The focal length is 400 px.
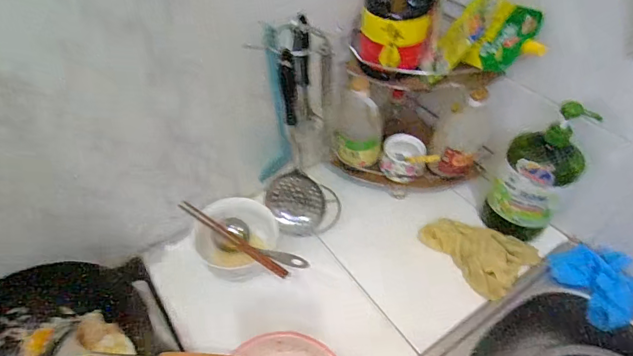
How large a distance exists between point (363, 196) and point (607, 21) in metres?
0.478

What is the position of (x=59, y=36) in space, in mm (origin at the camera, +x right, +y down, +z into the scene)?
(-328, -181, 504)

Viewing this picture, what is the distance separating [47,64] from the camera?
0.511 m

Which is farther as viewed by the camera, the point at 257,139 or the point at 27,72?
the point at 257,139

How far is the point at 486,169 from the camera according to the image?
81.8cm

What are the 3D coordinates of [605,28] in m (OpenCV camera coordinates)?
(0.405, -0.209, 0.582)

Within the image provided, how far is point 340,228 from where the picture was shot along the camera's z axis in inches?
32.65

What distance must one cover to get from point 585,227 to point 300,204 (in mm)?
510

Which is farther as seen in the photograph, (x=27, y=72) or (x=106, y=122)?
(x=106, y=122)

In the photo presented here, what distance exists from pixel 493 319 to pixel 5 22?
0.791m

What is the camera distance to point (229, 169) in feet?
2.503

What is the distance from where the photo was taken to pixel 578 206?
0.728m

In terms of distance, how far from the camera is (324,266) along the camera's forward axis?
2.386 feet

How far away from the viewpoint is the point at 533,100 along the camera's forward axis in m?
0.713

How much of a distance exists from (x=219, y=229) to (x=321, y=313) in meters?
0.234

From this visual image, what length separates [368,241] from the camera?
839mm

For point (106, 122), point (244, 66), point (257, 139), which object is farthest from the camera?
point (257, 139)

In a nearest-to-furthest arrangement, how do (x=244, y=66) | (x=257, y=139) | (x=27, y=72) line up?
(x=27, y=72) < (x=244, y=66) < (x=257, y=139)

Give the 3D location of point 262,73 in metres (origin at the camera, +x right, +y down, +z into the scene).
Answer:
(-0.097, -0.183, 0.706)

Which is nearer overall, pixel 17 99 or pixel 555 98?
pixel 17 99

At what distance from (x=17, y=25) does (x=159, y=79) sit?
0.587 ft

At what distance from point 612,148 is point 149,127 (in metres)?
0.737

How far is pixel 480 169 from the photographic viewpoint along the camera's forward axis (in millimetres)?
834
